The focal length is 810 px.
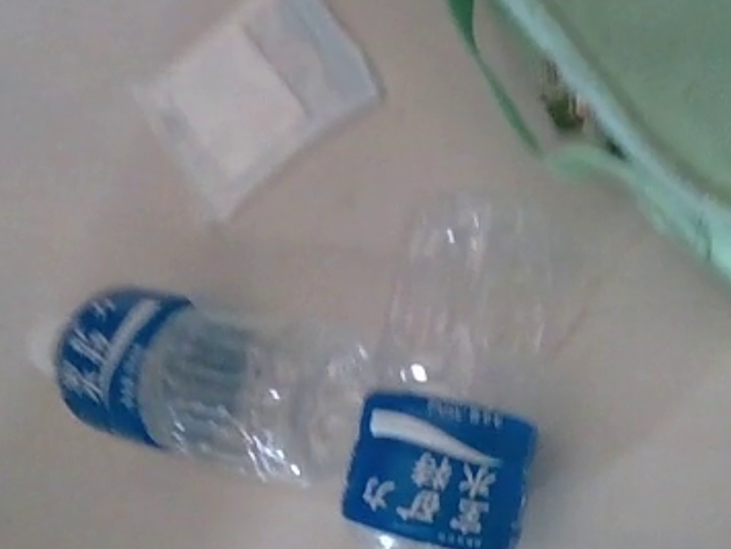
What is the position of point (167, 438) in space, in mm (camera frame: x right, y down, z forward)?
(-75, 63, 311)

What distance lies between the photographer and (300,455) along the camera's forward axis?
0.284 m

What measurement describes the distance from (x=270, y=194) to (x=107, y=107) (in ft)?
0.401

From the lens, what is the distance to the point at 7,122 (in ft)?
1.577

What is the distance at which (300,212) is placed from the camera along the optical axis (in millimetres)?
375

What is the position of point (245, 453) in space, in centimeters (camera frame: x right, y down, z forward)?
(-4.2, 6.3, 28.6)

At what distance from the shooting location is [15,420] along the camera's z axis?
417mm

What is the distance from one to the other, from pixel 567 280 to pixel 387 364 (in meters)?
0.085

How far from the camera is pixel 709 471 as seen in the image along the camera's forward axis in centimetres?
26.9

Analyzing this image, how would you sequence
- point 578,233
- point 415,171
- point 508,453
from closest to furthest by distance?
point 508,453
point 578,233
point 415,171

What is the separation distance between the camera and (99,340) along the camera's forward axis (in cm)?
32.1

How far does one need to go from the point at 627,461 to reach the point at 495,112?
0.155 meters

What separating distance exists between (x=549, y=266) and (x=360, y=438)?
0.345ft

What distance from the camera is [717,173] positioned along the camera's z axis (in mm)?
208

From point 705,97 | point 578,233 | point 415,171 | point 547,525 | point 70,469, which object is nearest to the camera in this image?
point 705,97

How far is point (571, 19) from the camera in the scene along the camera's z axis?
0.242m

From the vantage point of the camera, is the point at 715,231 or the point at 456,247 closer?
the point at 715,231

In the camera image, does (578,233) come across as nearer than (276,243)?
Yes

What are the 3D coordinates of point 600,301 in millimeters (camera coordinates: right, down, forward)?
(90, 10, 303)

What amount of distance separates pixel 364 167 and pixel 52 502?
0.715 feet

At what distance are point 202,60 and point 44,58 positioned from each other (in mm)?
117

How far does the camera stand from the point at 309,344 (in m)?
0.299

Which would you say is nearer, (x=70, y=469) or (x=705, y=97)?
(x=705, y=97)
